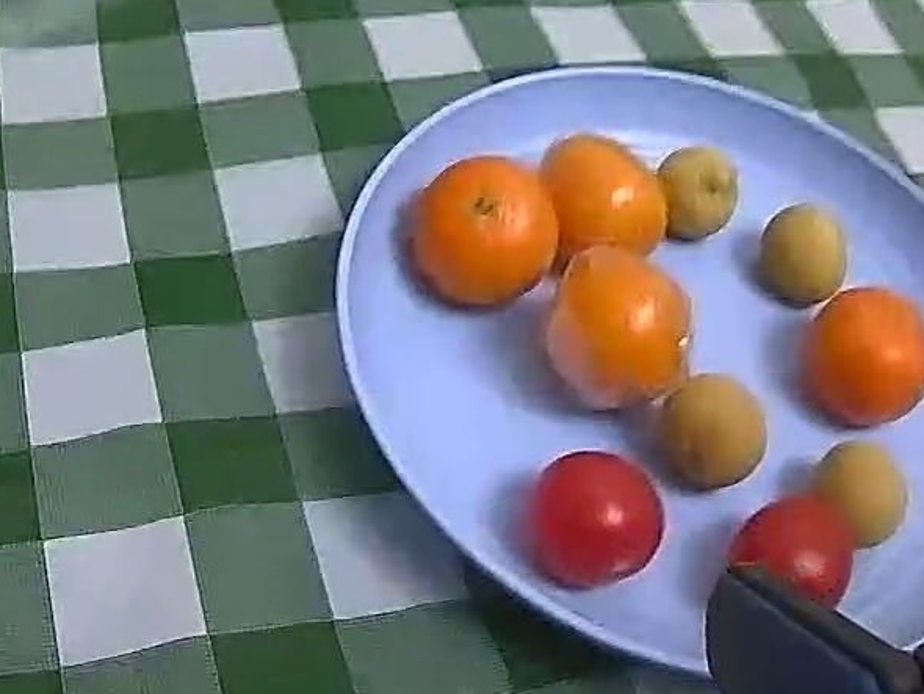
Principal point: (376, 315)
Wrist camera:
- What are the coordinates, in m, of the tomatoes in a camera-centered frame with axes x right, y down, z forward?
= (0.057, 0.050, 0.248)
